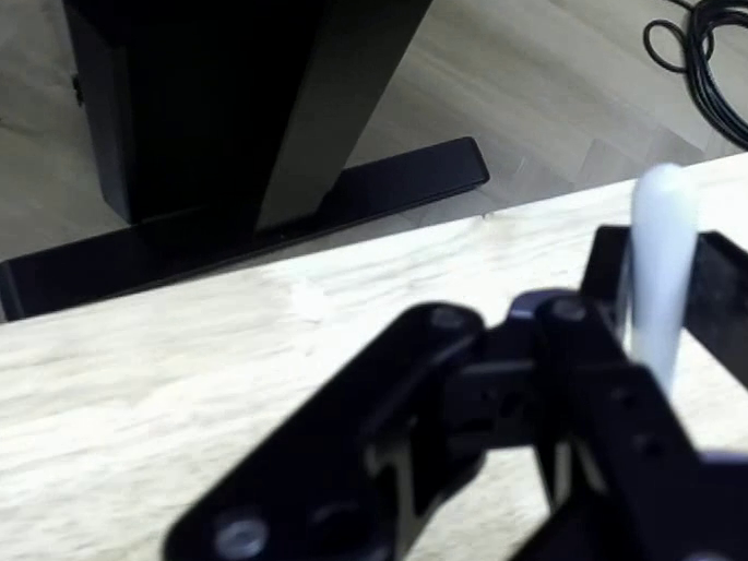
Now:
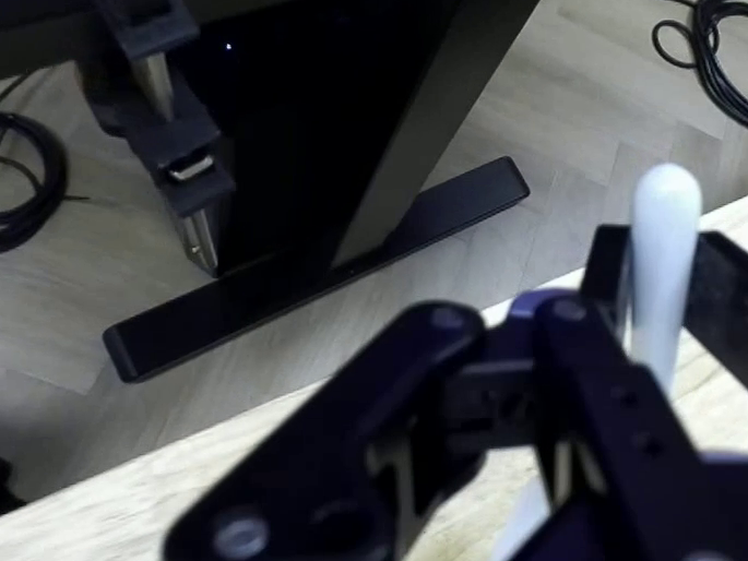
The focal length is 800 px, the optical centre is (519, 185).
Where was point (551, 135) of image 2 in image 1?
[522, 122]
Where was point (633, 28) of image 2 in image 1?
[624, 24]
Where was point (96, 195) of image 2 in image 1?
[14, 121]
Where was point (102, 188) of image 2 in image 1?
[22, 114]
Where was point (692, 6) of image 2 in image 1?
[690, 9]
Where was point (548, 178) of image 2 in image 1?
[512, 166]
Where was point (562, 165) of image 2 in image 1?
[530, 154]
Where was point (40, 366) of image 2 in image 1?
out of view
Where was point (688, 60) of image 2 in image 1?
[678, 64]
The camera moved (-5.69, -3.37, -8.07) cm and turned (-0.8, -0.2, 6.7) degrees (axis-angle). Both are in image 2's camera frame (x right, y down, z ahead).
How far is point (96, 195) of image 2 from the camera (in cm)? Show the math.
Match in image 1: (14, 121)
Lens distortion: small
With the camera's turn undone = (14, 121) rotated by (0.8, 0.2, -6.7) degrees = (13, 169)
Shift in x = 13 - 96 = -83 px
Pixels from centre = 13 - 519 = -506 px
Depth = (focal length * move right - pixels from centre * move ahead) / shift = (800 * (-5.69) - (-506) * (-8.07)) / (-83) = (-4552 - 4083.42) / (-83) = -8635.42 / (-83) = 104.0 cm
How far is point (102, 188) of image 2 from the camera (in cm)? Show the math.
Match in image 1: (22, 114)
Lens distortion: small
With the camera's turn undone = (22, 114) rotated by (0.8, 0.2, -6.7) degrees = (20, 161)
Shift in x = 20 - 102 = -82 px
Pixels from centre = 20 - 519 = -499 px
Depth = (focal length * move right - pixels from centre * move ahead) / shift = (800 * (-5.69) - (-499) * (-8.07)) / (-82) = (-4552 - 4026.93) / (-82) = -8578.93 / (-82) = 104.6 cm
